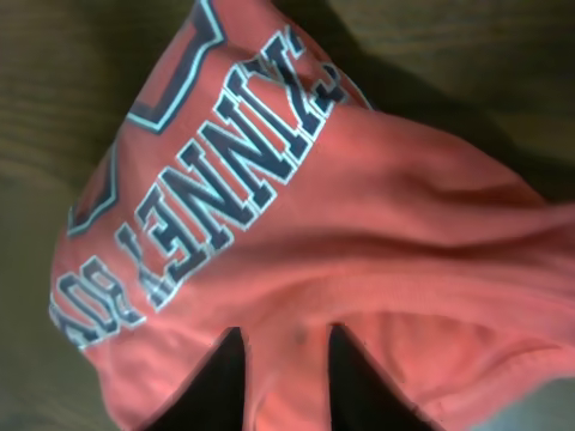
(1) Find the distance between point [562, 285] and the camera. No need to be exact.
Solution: Maybe 133 millimetres.
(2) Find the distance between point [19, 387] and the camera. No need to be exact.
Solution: Maybe 314 millimetres.
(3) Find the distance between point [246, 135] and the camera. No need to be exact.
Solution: Maybe 160 millimetres.
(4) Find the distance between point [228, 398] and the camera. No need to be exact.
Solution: Maybe 69 millimetres.
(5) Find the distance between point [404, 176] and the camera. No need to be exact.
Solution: Maybe 150 millimetres.
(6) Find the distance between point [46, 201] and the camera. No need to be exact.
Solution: Maybe 282 millimetres.
